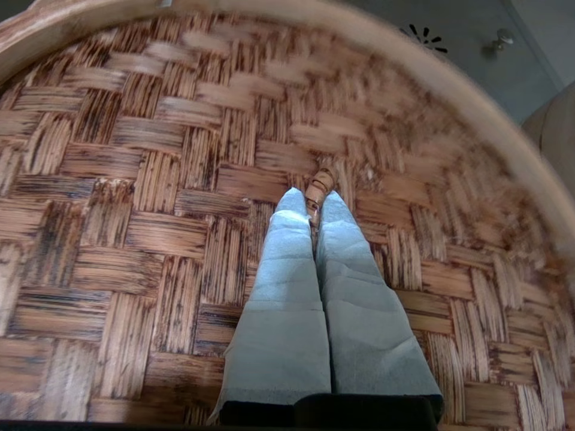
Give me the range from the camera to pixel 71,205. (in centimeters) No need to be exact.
About 12cm.
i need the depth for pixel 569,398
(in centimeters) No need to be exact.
About 14cm.
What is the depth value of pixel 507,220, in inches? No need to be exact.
About 7in.
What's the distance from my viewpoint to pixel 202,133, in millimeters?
About 145mm.
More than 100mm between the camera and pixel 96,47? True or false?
True.
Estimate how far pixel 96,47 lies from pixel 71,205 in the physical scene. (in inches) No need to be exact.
About 3in.
